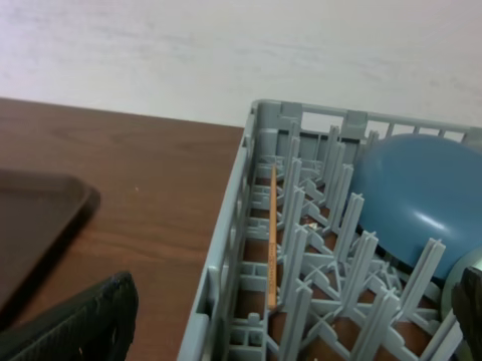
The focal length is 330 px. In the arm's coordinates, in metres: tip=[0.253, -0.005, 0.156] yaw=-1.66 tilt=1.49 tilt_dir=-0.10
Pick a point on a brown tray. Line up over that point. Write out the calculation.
Brown tray: at (33, 207)
Where the gripper would land: below the picture
Gap right in the picture ≈ -0.263 m
Gap up in the picture ≈ 0.218 m
Picture right, in the arm's axes = (cos(yaw), sin(yaw)) = (cos(-1.66), sin(-1.66)) = (-0.089, -0.996)
Picture up, in the arm's axes = (-sin(yaw), cos(yaw)) = (0.996, -0.089)
Move = gap right · picture right + gap up · picture up = -0.263 · (-0.089, -0.996) + 0.218 · (0.996, -0.089) = (0.241, 0.243) m
Target = tip + move = (0.253, -0.005) + (0.241, 0.243) = (0.494, 0.238) m
Length of the move = √(0.241² + 0.243²) = 0.342 m
Lined up already (within 0.02 m)? 0.342 ≥ 0.02, so no
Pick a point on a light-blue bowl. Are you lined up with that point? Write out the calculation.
Light-blue bowl: at (441, 194)
Where the gripper would land: below the picture
Gap right in the picture ≈ 0.144 m
Gap up in the picture ≈ 0.189 m
Picture right, in the arm's axes = (cos(yaw), sin(yaw)) = (cos(-1.66), sin(-1.66)) = (-0.089, -0.996)
Picture up, in the arm's axes = (-sin(yaw), cos(yaw)) = (0.996, -0.089)
Move = gap right · picture right + gap up · picture up = 0.144 · (-0.089, -0.996) + 0.189 · (0.996, -0.089) = (0.175, -0.160) m
Target = tip + move = (0.253, -0.005) + (0.175, -0.160) = (0.428, -0.165) m
Length of the move = √(0.175² + (-0.160)²) = 0.237 m
Lined up (within 0.02 m)? 0.237 ≥ 0.02, so no
